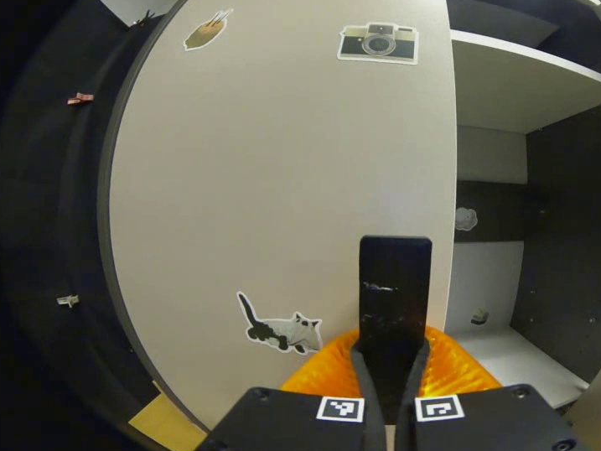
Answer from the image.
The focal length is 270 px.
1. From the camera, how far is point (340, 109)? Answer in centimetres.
13.6 centimetres.
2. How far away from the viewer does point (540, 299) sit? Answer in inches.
11.4 inches.
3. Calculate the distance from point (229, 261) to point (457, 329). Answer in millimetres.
439 millimetres.
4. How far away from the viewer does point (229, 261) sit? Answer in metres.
0.160 metres.
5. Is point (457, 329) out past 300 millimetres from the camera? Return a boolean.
True
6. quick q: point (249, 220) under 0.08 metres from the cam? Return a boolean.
False
